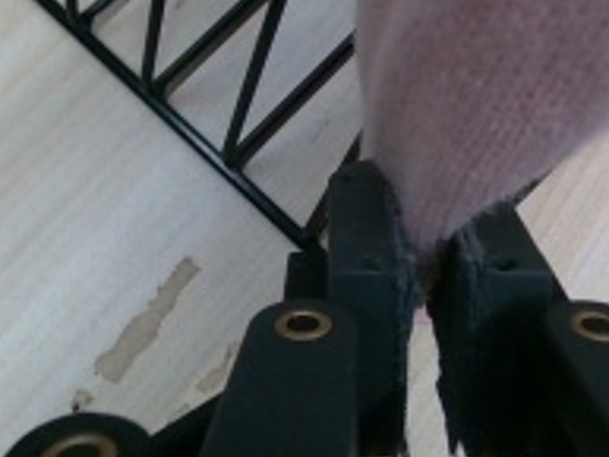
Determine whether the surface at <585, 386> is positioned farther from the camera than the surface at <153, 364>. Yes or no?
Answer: No
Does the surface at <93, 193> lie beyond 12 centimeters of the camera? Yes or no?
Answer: Yes
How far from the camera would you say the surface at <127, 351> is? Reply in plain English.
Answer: About 19.5 centimeters from the camera.
